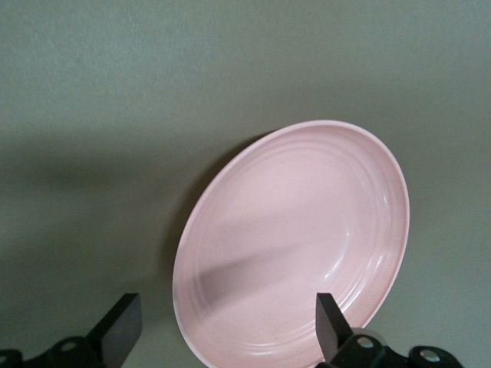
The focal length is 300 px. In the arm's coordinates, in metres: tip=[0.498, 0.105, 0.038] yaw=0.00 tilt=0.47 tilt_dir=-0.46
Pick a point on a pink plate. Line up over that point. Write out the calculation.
Pink plate: pixel (302, 218)
Spot straight below the gripper: (209, 268)
Offset right in the image ≈ 0.075 m
Offset up in the image ≈ 0.019 m
Image right, in the arm's axes = (cos(yaw), sin(yaw)) = (cos(0.00), sin(0.00)) = (1.000, 0.000)
Image up, in the arm's axes = (-sin(yaw), cos(yaw)) = (0.000, 1.000)
Move = offset right × image right + offset up × image up = 0.075 × (1.000, 0.000) + 0.019 × (0.000, 1.000) = (0.075, 0.019) m
Goal = tip + move = (0.498, 0.105) + (0.075, 0.019) = (0.573, 0.124) m
Length of the move = √(0.075² + 0.019²) = 0.077 m
Lined up before the move (within 0.02 m)? 0.077 ≥ 0.02, so no
